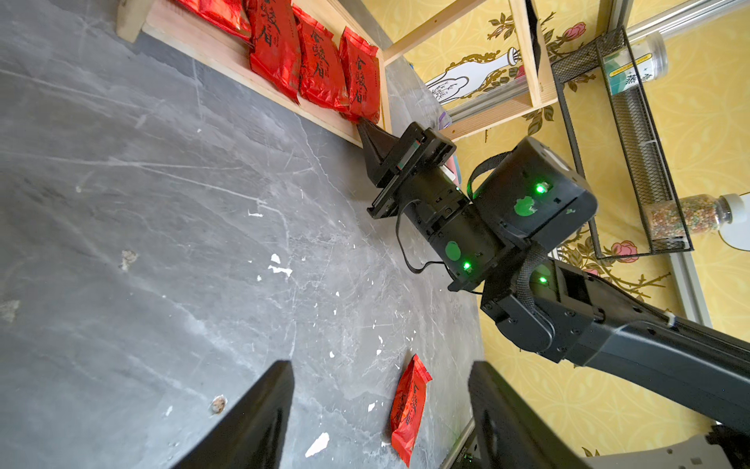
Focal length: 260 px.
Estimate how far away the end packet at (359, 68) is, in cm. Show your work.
Actual size: about 9.6 cm
Endpoints: (357, 34), (363, 117)
Size in the image = sqrt((363 - 357)^2 + (117 - 34)^2) = 83 px
Distance from the camera = focal length * actual size / size in the image = 260 * 9.6 / 83 = 30.1 cm
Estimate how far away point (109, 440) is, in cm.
13.5
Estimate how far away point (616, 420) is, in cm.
57.0
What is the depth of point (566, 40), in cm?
62.8
